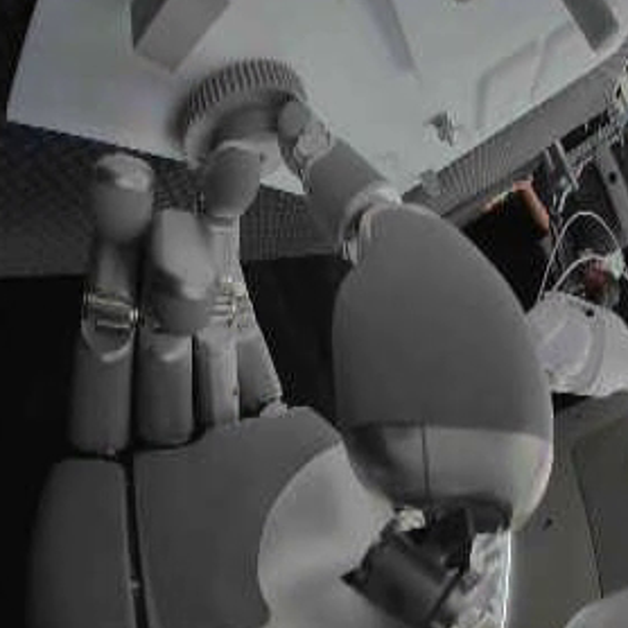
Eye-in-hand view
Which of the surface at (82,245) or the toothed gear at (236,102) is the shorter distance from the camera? the toothed gear at (236,102)
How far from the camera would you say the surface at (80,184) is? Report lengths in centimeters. 11.5 cm
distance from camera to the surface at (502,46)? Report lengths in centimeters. 14.1 cm
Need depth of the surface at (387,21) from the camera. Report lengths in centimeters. 10.1 cm
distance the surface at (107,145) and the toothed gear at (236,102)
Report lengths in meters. 0.062 m
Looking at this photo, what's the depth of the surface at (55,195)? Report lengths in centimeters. 11.2 cm
